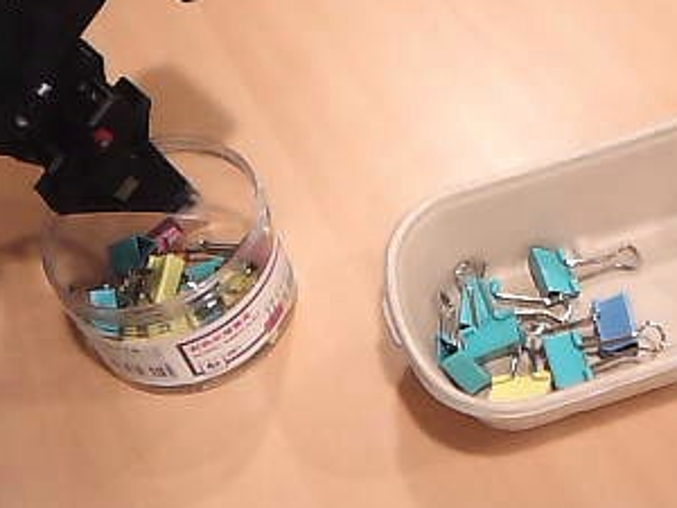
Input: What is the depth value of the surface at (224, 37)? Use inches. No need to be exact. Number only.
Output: 24
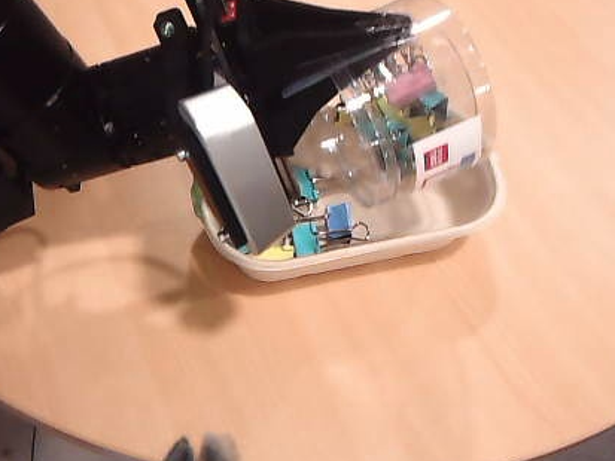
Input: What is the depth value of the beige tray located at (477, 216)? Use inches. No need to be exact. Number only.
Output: 17
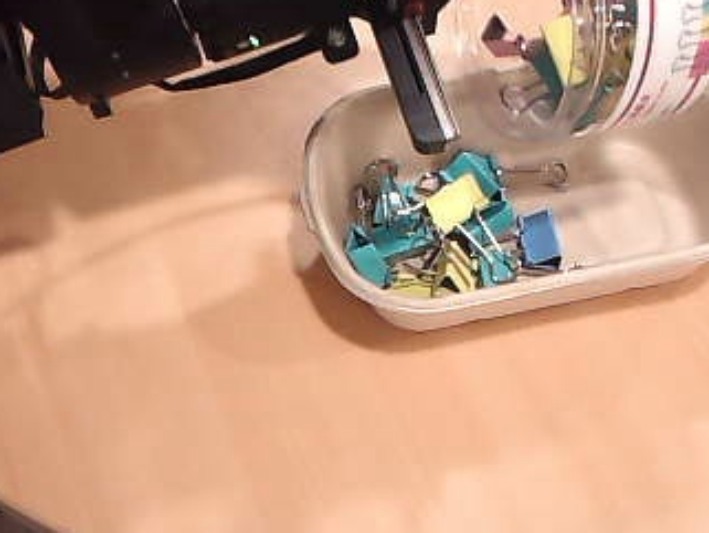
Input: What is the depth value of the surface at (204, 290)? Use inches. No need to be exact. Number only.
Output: 17
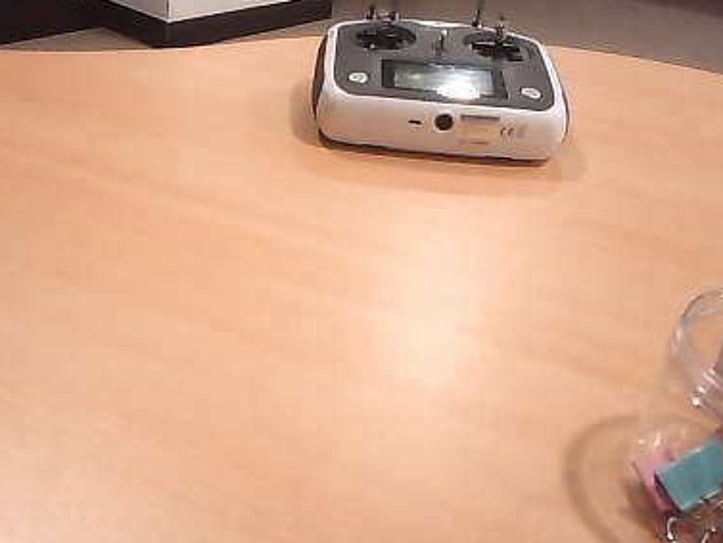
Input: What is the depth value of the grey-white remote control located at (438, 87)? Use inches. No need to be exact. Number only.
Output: 24
